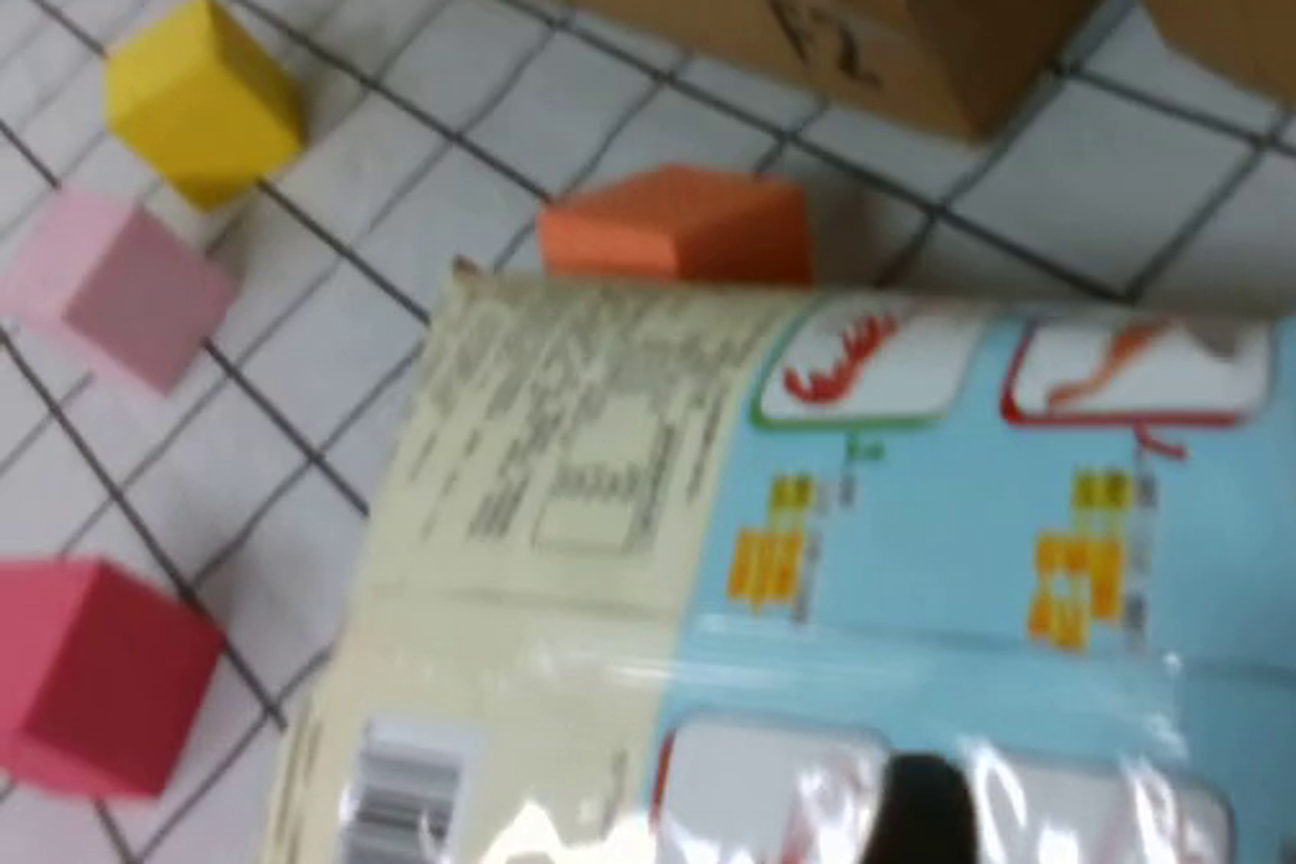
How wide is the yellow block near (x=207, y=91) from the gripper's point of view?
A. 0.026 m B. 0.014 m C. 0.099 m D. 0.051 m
D
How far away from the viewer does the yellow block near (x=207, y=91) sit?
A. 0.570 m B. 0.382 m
B
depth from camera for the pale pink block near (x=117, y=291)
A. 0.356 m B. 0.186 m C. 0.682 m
A
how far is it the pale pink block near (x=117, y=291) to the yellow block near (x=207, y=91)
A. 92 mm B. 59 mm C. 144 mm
B
